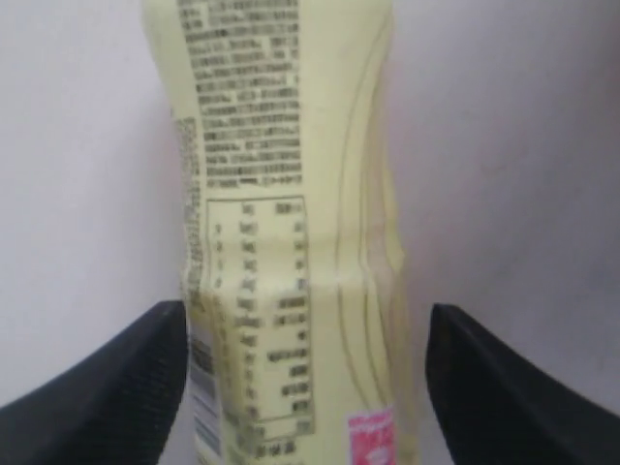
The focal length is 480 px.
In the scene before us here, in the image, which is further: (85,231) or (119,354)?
(85,231)

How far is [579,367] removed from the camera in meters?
0.153

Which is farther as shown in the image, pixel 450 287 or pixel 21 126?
pixel 21 126

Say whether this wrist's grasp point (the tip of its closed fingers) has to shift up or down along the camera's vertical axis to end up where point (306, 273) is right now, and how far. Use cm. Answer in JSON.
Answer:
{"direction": "up", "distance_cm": 1.9}

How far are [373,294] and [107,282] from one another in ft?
0.394

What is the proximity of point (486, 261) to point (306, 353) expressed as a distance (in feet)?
0.263

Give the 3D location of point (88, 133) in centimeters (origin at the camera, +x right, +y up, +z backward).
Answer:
(-8.0, 2.9, -17.6)

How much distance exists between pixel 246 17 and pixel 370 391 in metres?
0.084

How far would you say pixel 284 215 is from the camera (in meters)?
0.100

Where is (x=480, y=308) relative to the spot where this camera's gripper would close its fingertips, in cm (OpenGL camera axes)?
(5.5, 0.0, -3.7)

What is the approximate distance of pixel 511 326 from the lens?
0.156 metres

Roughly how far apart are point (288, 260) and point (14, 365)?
0.161 metres

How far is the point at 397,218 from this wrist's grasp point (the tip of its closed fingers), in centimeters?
5.5

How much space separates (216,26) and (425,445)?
151 millimetres

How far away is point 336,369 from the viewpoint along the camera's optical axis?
103 millimetres

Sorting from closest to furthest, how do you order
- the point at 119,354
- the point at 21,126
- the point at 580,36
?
the point at 119,354, the point at 580,36, the point at 21,126

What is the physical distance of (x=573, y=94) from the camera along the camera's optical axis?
143mm

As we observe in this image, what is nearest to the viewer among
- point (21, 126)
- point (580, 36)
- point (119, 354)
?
point (119, 354)

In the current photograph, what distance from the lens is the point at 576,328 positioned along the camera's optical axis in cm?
15.2

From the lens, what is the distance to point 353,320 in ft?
0.339

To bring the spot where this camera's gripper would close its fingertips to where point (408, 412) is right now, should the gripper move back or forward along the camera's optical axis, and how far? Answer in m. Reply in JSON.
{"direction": "forward", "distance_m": 0.046}

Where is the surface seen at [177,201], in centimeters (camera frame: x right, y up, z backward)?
(-4.7, 0.4, -17.3)

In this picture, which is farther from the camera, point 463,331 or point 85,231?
point 85,231

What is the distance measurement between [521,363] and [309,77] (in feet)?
0.226

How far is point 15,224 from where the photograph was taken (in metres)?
0.187

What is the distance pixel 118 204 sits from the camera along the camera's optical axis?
0.583ft

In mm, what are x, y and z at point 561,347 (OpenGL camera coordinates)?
(81, -44, -154)
